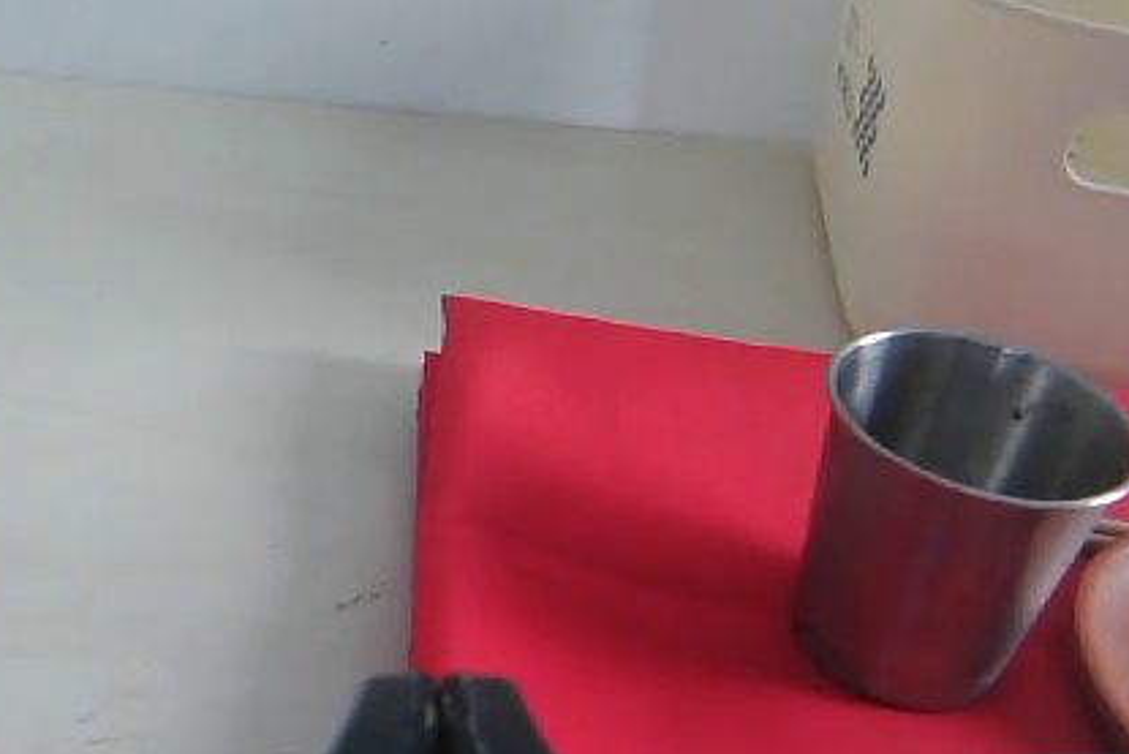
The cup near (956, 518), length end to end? 99 millimeters.
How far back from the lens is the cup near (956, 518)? 316 millimeters.
